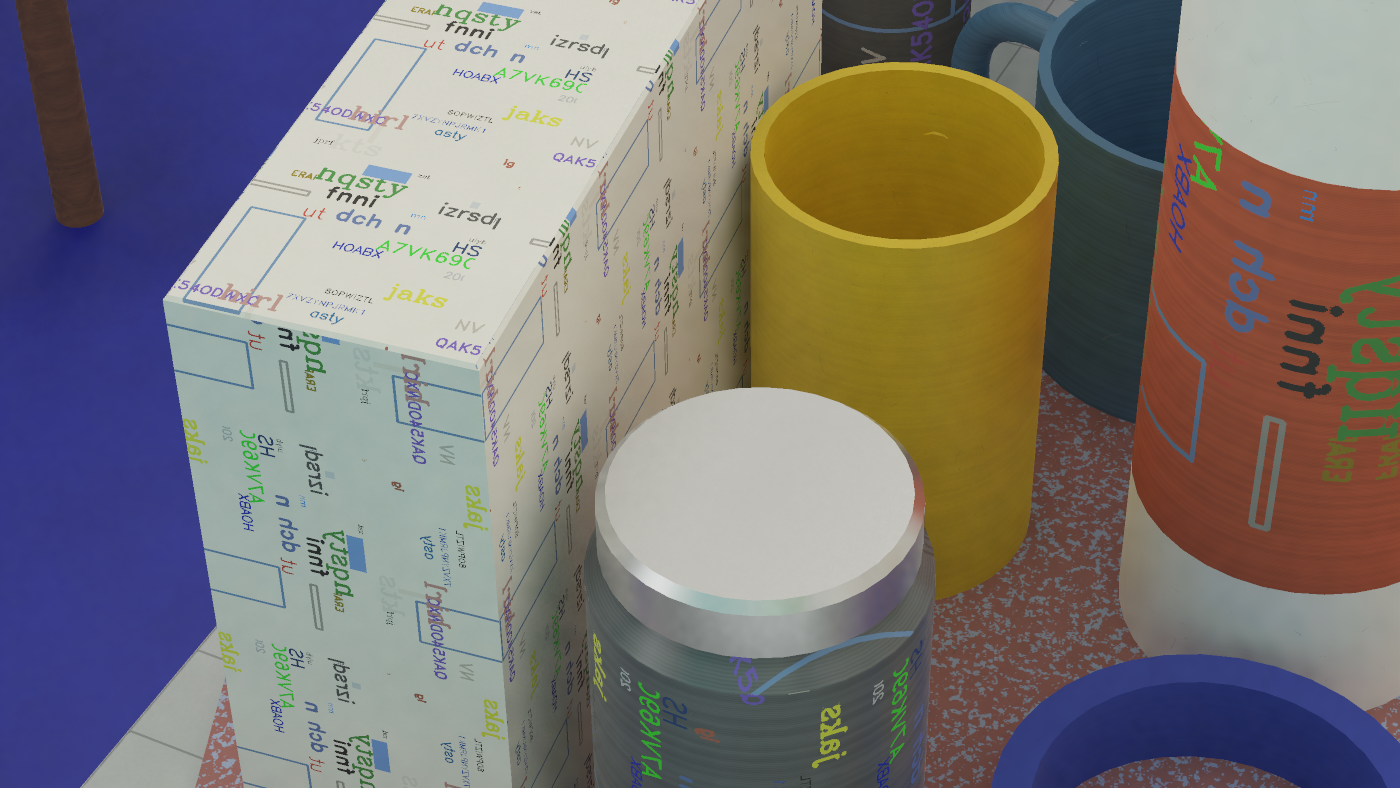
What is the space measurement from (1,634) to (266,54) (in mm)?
510

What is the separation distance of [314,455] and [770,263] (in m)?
0.143

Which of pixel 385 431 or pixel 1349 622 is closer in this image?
pixel 385 431

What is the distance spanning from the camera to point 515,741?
60.8 centimetres

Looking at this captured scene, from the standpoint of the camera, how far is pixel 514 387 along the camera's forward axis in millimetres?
561

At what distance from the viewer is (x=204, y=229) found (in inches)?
71.12

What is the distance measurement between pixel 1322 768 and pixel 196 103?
52.56 inches

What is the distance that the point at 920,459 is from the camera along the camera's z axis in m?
0.690

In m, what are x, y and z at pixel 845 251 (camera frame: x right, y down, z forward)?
(0.031, -0.030, 0.654)

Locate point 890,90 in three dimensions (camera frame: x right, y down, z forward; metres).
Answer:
(0.043, -0.069, 0.702)

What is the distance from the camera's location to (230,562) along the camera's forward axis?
1.959 ft

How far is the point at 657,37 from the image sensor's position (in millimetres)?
613

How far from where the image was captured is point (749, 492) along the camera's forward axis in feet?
1.896

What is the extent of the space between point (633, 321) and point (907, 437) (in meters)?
0.089

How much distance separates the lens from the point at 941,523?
2.314 feet

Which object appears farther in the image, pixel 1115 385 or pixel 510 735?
pixel 1115 385

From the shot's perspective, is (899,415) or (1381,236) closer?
(1381,236)
